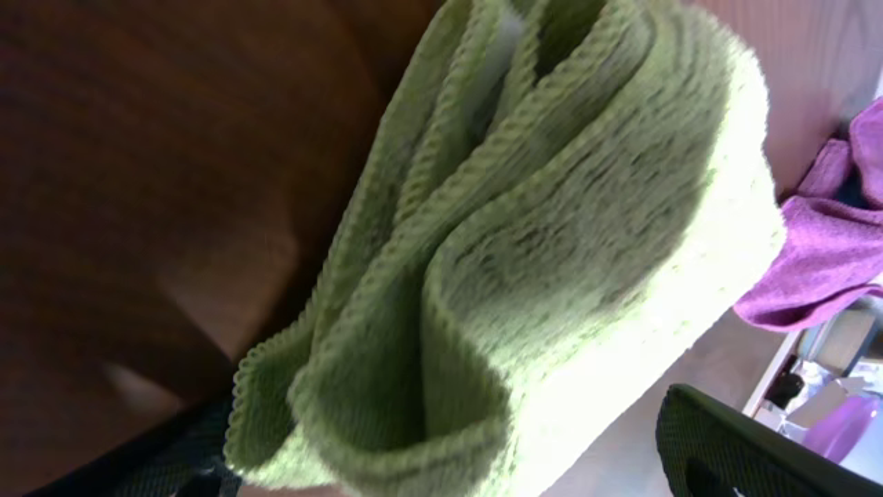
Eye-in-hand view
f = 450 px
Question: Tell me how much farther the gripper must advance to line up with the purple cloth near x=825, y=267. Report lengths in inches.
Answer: About 10.7 in.

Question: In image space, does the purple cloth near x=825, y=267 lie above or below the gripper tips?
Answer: Above.

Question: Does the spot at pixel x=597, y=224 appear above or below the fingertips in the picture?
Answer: Above.

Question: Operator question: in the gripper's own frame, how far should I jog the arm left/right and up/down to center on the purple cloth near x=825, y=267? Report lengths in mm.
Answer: Right by 332 mm; down by 112 mm.

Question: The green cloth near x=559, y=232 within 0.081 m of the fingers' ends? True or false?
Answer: True.

